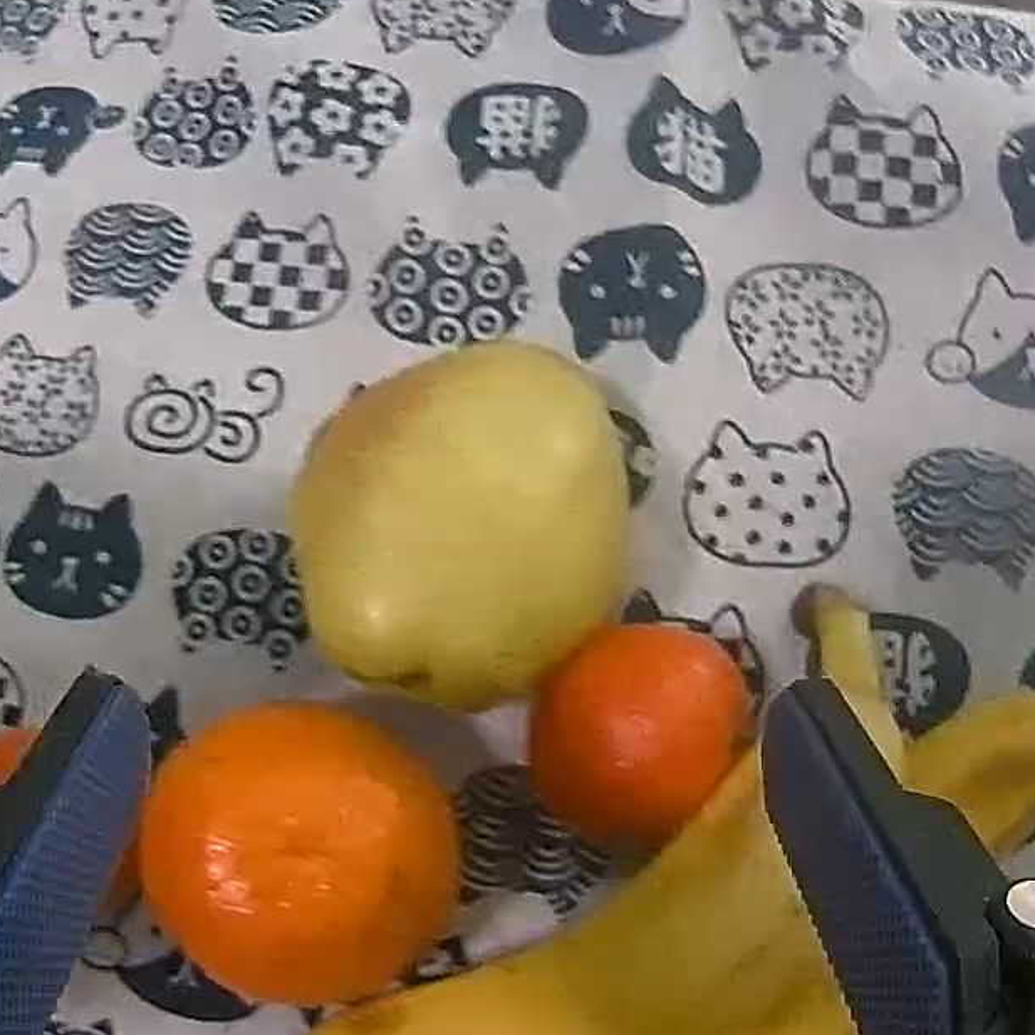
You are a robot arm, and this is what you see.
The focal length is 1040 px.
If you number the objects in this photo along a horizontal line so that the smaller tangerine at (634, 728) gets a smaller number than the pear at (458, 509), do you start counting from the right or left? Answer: Right.
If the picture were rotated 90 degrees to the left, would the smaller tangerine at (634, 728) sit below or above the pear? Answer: Above.
